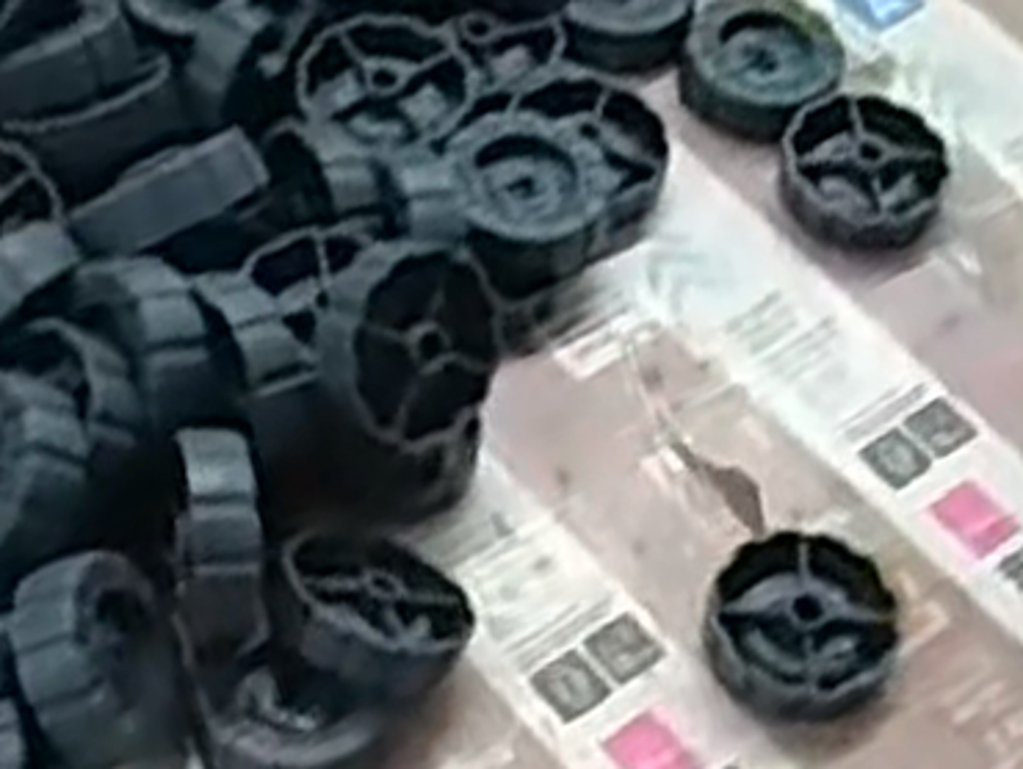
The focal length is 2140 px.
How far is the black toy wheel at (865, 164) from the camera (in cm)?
50.0
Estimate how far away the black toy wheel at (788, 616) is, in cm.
43.4
